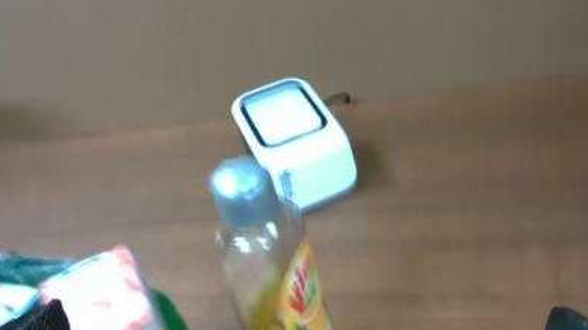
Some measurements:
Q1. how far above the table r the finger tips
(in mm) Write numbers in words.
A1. two hundred thirteen millimetres

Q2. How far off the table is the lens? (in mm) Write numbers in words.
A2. two hundred eighty-nine millimetres

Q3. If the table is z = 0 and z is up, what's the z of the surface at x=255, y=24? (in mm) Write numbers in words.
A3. one hundred twenty-eight millimetres

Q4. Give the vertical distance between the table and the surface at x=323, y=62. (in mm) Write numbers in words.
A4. sixty-four millimetres

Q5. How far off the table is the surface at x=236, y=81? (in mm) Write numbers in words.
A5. fifty-five millimetres

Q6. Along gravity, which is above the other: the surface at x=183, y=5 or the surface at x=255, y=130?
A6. the surface at x=183, y=5

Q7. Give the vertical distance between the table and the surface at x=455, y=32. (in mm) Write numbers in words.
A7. seventy-eight millimetres

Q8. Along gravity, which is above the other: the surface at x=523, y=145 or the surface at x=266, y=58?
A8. the surface at x=266, y=58

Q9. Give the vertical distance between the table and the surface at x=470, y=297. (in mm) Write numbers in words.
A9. zero millimetres

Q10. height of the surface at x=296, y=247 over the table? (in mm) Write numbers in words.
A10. one hundred seventeen millimetres

